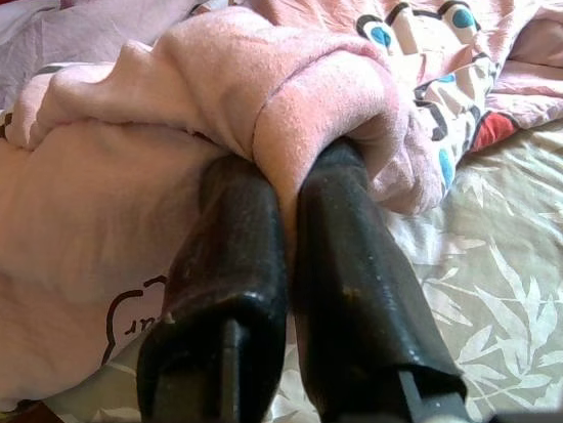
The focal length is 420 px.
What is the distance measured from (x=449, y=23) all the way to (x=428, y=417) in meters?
0.53

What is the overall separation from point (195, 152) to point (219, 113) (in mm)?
16

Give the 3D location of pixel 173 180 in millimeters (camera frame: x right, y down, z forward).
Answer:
(-26, -7, 95)

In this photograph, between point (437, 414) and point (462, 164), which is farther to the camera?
point (462, 164)

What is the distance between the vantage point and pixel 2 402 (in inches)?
10.55

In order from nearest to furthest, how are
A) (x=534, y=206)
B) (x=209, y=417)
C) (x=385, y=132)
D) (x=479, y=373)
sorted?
(x=209, y=417), (x=385, y=132), (x=479, y=373), (x=534, y=206)

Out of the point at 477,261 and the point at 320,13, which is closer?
the point at 477,261

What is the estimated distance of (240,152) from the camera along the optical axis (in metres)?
0.08

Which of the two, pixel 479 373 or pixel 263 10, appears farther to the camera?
pixel 263 10

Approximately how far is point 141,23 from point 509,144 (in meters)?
0.40

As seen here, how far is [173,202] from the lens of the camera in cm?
9.6

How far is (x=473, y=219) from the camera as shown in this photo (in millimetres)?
388

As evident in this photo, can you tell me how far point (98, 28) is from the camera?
1.191ft

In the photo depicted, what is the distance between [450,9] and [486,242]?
1.000 feet

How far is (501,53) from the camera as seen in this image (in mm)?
420

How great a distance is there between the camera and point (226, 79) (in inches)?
3.08

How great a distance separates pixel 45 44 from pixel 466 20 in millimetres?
460

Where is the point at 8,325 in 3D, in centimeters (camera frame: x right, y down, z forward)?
(-18.7, 7.8, 26.9)

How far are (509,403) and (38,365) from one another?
1.120ft

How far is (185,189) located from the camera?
0.09 meters

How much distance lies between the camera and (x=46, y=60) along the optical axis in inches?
13.33

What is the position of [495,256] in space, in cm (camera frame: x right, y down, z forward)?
(19.2, 4.0, 37.1)

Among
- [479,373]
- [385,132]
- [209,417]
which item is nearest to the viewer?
[209,417]
